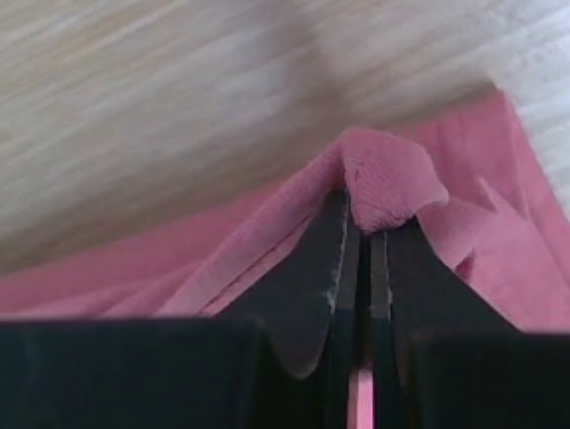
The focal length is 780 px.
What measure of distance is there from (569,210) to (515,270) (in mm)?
24

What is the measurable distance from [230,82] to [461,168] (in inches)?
2.78

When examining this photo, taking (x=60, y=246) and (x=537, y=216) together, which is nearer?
(x=537, y=216)

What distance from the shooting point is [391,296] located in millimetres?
95

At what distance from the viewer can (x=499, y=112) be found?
0.707 ft

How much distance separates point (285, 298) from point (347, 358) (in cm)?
1.5

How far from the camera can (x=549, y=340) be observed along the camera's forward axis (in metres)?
0.035

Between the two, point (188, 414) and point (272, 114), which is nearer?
point (188, 414)

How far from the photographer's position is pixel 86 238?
0.246 meters

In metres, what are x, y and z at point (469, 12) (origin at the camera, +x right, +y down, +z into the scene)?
(0.052, -0.056, 0.210)

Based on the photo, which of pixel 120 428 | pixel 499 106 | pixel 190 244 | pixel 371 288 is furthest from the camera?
pixel 190 244

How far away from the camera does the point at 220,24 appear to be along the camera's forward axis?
0.221 m

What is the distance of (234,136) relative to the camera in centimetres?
23.1

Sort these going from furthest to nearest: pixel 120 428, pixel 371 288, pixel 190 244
1. pixel 190 244
2. pixel 371 288
3. pixel 120 428

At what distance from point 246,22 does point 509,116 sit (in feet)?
0.261

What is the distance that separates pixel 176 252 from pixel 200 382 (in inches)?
8.08

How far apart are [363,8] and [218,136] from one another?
2.22 inches

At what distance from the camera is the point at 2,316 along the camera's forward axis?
252 mm

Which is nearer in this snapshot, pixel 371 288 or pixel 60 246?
pixel 371 288

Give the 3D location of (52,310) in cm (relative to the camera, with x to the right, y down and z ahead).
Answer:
(-6.8, 2.8, 24.7)

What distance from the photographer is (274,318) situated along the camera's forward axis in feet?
0.292

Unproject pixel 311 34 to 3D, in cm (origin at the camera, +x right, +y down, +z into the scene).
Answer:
(0.8, -5.1, 21.8)

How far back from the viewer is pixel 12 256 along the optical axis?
9.90 inches
